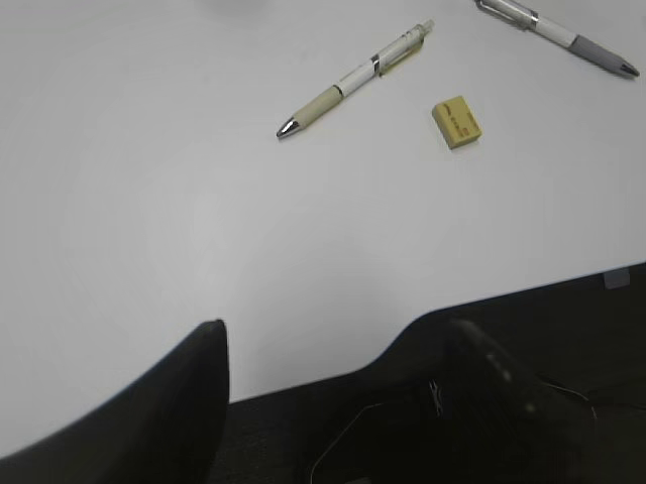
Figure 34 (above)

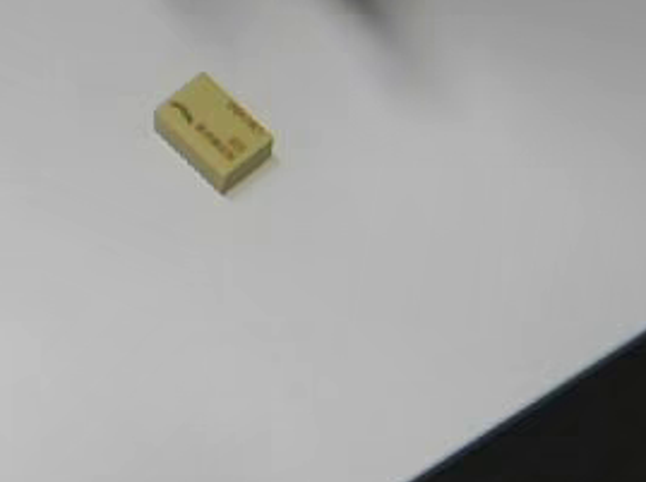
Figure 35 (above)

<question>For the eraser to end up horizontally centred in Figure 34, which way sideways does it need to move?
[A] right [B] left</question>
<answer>B</answer>
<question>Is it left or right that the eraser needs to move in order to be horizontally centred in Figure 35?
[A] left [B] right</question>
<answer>B</answer>
